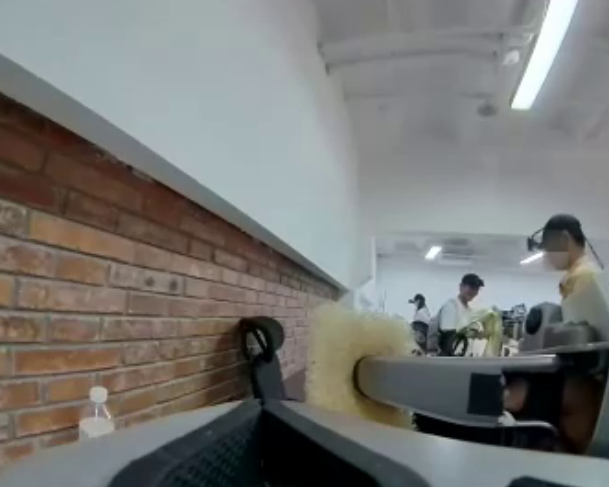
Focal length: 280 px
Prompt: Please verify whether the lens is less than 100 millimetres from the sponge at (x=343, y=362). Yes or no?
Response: no

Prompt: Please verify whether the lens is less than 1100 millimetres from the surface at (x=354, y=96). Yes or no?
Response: no

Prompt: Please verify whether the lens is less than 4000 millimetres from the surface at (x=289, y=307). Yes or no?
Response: yes

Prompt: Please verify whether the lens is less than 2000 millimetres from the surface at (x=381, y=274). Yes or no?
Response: no

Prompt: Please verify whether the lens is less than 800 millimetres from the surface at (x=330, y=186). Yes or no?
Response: no

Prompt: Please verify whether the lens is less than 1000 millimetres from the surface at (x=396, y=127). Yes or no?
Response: no

